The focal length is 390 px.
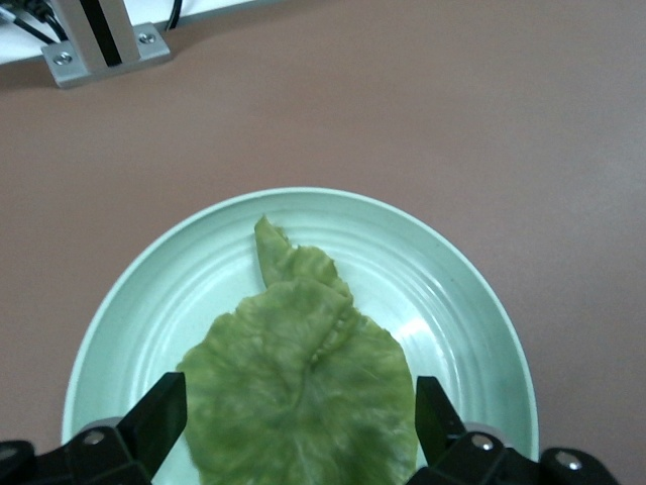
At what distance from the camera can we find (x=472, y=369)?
0.192 m

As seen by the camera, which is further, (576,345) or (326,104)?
(326,104)

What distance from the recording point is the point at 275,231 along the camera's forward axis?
0.211 metres

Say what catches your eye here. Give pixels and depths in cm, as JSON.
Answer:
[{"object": "mint plate", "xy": [454, 274], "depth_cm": 20.6}, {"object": "lettuce", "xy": [304, 384], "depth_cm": 17.8}]

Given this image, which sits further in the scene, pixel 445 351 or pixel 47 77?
pixel 47 77

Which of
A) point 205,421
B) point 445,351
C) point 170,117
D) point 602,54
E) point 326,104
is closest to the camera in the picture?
point 205,421

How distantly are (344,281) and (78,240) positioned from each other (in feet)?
0.487

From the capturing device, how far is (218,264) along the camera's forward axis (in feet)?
0.679

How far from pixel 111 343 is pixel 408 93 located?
263 mm

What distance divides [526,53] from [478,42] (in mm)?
44

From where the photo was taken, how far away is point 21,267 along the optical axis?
0.203 m

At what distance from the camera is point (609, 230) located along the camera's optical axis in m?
0.259

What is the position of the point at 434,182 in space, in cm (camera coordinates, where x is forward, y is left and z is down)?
(26.2, -7.3, -4.3)

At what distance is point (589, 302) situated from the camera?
23.0cm

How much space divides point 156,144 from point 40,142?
2.75 inches

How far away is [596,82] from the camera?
34.0cm

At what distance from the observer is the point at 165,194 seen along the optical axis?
23.5 cm

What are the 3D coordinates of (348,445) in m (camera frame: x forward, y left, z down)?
(0.172, -0.010, 0.087)
